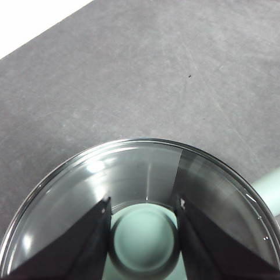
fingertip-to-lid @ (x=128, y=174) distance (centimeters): 7.1
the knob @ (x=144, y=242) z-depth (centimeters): 10.9
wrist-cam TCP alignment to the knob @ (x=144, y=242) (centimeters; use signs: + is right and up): (-0.1, -0.7)
